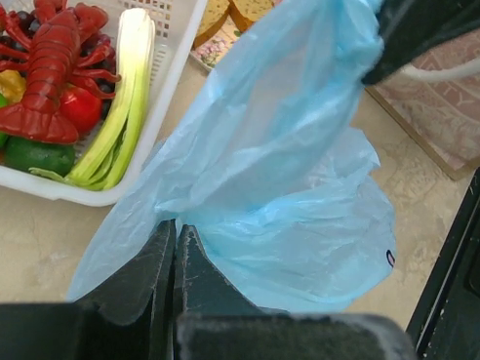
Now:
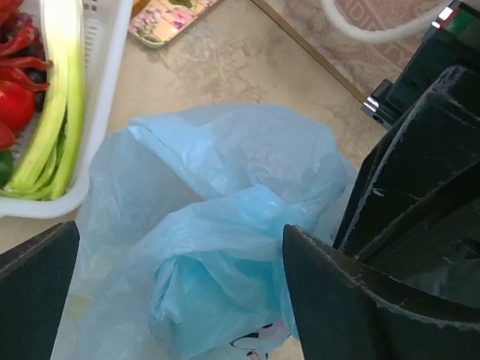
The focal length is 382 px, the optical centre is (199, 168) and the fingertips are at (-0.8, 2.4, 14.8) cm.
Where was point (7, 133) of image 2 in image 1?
[72, 130]
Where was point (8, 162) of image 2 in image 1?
[70, 157]
